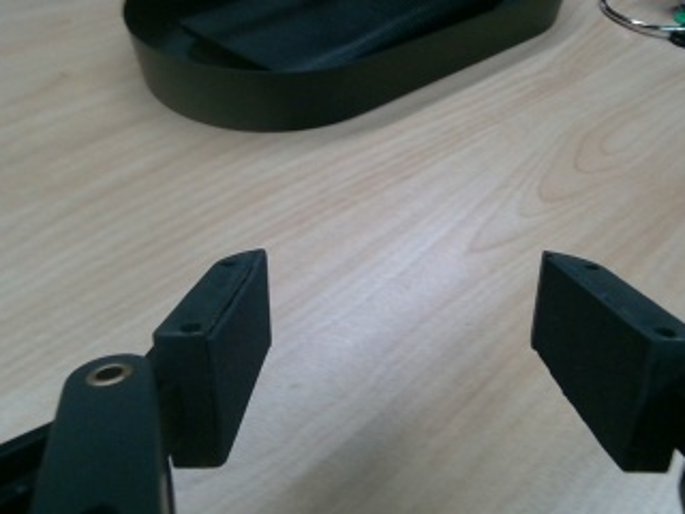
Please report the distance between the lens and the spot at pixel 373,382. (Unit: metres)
0.142
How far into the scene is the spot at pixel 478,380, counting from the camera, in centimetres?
14.3
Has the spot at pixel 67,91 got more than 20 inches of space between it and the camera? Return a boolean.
False
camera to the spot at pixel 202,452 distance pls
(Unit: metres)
0.071
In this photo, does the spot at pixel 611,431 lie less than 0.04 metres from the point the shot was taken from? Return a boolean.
False
